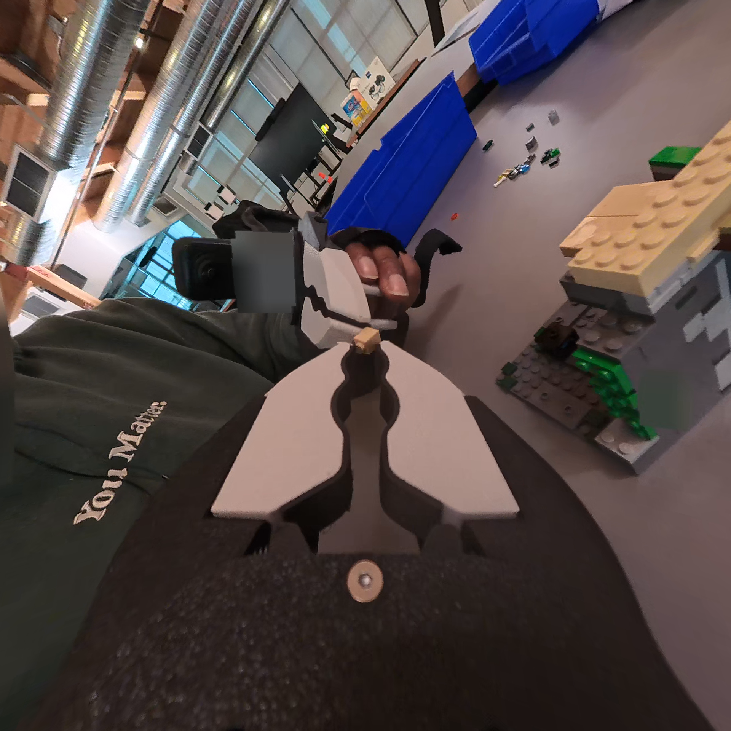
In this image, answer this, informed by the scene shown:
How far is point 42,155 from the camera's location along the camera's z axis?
116.17 inches

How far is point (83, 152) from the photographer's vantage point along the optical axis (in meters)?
3.138

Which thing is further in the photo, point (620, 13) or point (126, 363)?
point (620, 13)

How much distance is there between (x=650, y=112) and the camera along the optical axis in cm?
26.6

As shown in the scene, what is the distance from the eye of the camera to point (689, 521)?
121 millimetres

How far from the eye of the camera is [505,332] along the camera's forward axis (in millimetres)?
244

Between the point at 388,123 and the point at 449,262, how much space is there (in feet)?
3.715

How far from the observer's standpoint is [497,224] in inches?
13.37

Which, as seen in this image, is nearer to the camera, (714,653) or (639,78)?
(714,653)

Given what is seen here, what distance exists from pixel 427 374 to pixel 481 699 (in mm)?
77

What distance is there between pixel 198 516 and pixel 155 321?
0.384m

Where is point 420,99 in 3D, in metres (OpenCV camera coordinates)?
(0.167, -0.813, 0.937)

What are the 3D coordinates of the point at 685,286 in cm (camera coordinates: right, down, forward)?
(10.1, -2.5, 9.7)

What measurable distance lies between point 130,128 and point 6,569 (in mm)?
6651

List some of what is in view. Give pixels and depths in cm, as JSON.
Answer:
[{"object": "lego build", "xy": [632, 336], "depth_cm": 10.3}]

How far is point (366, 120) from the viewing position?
97.68 inches

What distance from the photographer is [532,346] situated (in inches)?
8.45

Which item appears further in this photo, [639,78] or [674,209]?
[639,78]
